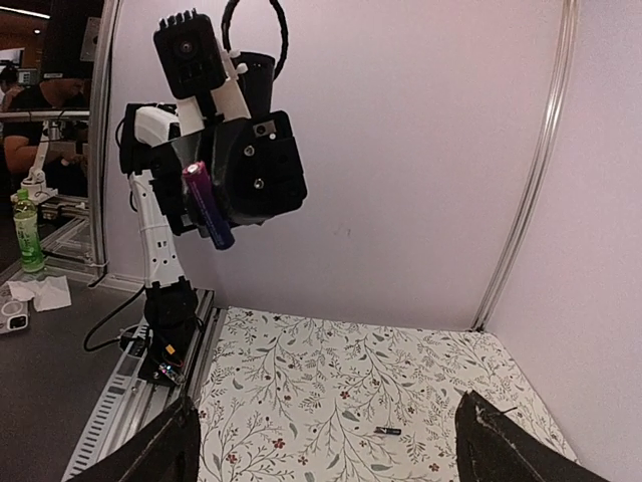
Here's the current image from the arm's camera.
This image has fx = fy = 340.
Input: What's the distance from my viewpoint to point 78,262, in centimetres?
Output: Roughly 75.4 centimetres.
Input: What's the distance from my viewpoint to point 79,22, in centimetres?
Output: Roughly 56.3 centimetres.
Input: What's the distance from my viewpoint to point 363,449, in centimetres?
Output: Roughly 46.5 centimetres.
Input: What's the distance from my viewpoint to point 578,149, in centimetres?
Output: Roughly 60.7 centimetres.
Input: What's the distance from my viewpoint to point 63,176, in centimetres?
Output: Roughly 103.5 centimetres.
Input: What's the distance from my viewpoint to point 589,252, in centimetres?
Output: Roughly 55.9 centimetres.
